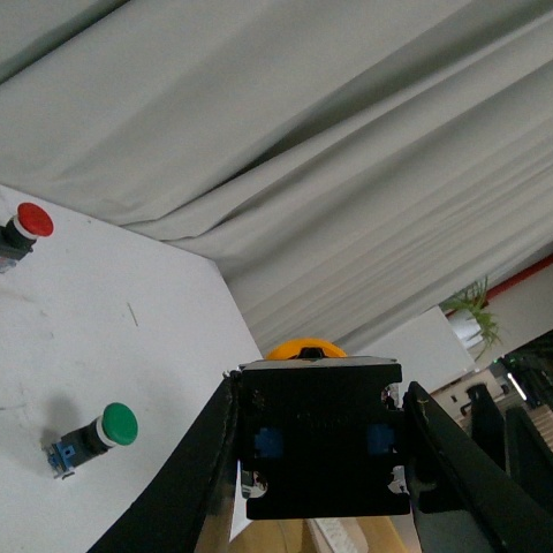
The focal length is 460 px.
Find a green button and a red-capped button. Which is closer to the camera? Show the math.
Green button: at (118, 419), depth ≈ 38.6 cm
Red-capped button: at (33, 218), depth ≈ 43.1 cm
Compare the depths: 38.6 < 43.1
Closer to the camera: green button
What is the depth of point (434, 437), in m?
0.079
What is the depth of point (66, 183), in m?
0.567
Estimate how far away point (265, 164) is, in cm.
68.9
